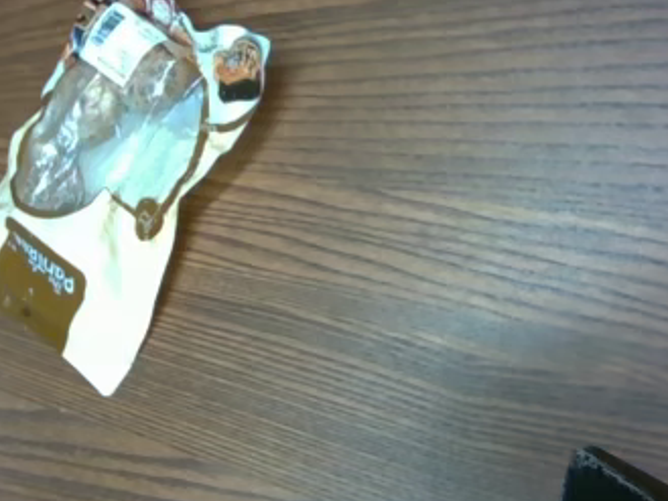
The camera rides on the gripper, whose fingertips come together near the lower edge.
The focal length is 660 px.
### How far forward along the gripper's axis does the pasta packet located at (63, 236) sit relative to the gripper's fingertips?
28.7 cm.

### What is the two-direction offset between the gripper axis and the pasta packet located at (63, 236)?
Left 11.1 cm, then down 9.0 cm.

